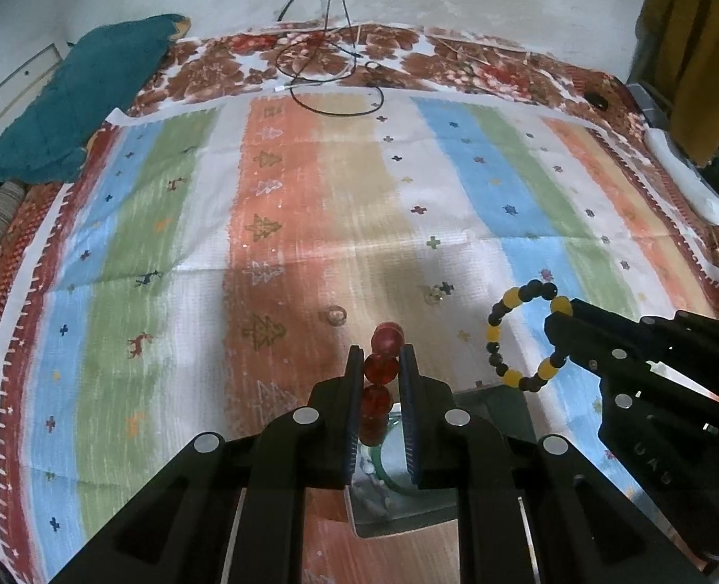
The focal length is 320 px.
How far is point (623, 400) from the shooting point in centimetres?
7.7

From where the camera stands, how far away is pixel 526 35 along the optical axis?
27.42 inches

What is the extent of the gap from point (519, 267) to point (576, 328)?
0.828 feet

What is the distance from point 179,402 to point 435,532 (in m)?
0.245

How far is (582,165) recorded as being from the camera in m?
0.523

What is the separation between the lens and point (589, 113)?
2.242ft

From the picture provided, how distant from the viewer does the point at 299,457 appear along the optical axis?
0.066 m

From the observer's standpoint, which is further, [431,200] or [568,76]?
[568,76]

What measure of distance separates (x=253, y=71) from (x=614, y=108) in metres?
1.104

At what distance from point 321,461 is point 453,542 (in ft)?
0.759

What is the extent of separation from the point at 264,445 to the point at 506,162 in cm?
55.6

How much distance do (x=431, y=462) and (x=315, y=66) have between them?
78.2 cm

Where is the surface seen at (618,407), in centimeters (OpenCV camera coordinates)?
(8.4, 4.0, 7.5)

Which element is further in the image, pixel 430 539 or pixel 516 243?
pixel 516 243

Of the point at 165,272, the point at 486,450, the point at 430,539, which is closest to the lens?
the point at 486,450

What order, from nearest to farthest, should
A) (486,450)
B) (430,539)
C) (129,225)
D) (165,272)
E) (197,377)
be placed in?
(486,450) → (430,539) → (197,377) → (165,272) → (129,225)

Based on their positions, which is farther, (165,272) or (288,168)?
(288,168)

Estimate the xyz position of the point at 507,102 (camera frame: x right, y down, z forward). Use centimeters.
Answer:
(35.8, -46.8, 63.1)

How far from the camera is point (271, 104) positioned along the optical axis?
51.0 cm

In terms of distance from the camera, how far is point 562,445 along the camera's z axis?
6.0 centimetres

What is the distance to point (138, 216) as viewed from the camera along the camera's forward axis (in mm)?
357

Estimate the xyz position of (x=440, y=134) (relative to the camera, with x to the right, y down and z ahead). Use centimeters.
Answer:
(13.9, -27.4, 49.9)

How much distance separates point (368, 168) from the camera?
0.429m
